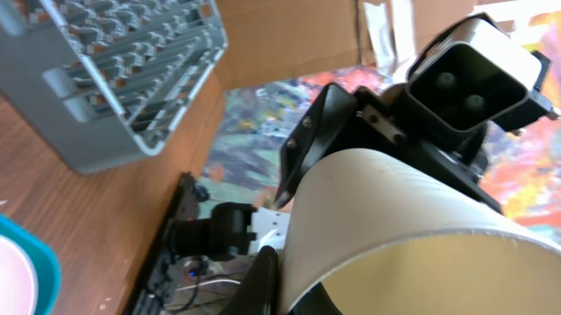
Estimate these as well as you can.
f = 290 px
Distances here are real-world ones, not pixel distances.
the point at (443, 58) ↔ the point at (544, 155) distance = 1.223 meters
spatial distance the point at (214, 82) to the point at (35, 171) = 0.610 meters
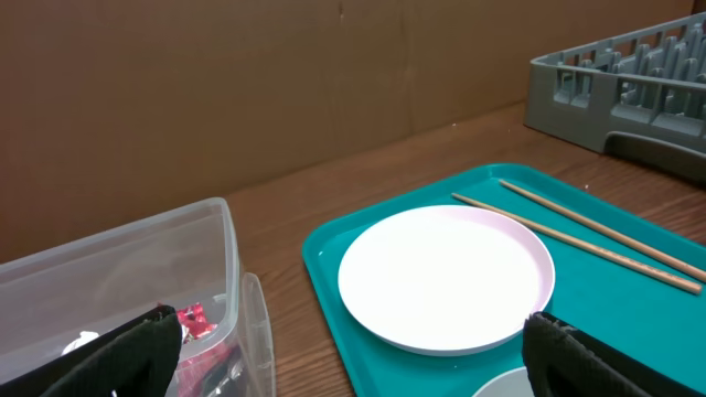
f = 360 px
the point at (318, 243) ↔ the point at (368, 99) distance = 0.301 meters
spatial distance the point at (673, 185) to the point at (554, 303) = 0.240 meters
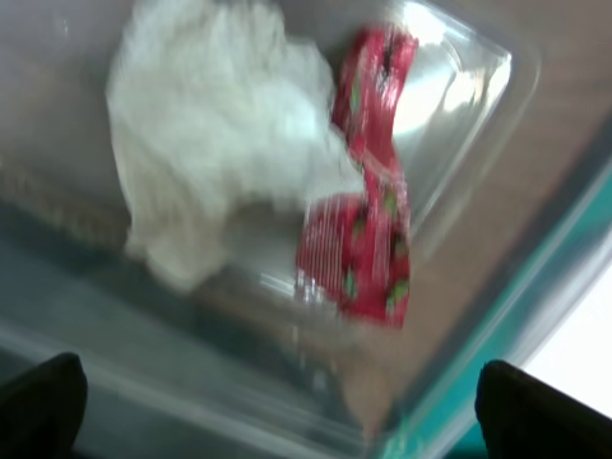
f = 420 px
the point at (193, 84) ↔ the point at (166, 56) distance = 0.016 meters
spatial distance the point at (52, 223) to the point at (398, 133) = 0.197 meters
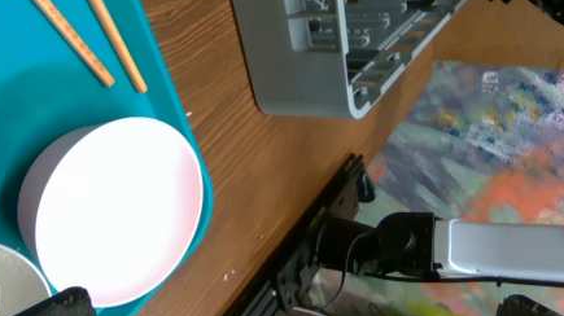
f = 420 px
the point at (489, 255) ↔ the point at (55, 225) distance = 0.384 meters
spatial distance the point at (202, 11) to the point at (387, 69) = 0.211 meters
